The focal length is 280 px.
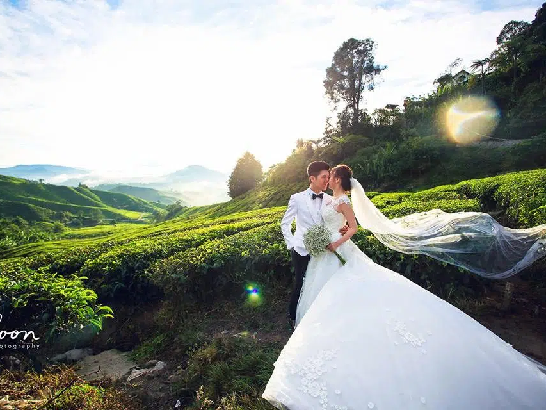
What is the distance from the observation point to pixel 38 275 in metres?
3.62

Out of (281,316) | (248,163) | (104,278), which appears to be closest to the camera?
(281,316)

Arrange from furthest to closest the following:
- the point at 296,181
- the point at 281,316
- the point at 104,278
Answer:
the point at 296,181
the point at 104,278
the point at 281,316

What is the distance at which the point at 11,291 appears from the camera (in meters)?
3.04

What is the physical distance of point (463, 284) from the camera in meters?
5.08

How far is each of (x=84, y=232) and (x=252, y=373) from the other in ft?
160

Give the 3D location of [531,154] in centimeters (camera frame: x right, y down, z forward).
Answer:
(1784, -352, 2038)

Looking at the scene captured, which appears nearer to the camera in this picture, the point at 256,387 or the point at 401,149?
the point at 256,387

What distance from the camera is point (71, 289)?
11.4 feet

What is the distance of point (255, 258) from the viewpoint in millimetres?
5965

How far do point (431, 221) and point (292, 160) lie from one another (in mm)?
33143

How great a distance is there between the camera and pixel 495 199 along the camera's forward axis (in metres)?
11.1

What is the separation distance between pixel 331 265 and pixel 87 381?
402 cm

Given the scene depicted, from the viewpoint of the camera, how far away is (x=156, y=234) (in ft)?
54.7

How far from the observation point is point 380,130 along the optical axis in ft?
118

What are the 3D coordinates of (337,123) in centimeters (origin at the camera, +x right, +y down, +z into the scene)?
(909, -1159, 4090)

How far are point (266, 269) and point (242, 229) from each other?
5689 millimetres

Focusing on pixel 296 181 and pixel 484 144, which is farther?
pixel 296 181

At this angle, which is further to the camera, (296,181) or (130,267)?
(296,181)

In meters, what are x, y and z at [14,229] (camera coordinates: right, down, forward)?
(-35.50, 3.30, 37.17)

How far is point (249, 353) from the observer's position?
4.26 m

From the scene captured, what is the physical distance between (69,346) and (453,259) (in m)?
6.94

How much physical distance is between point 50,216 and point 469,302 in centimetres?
9075
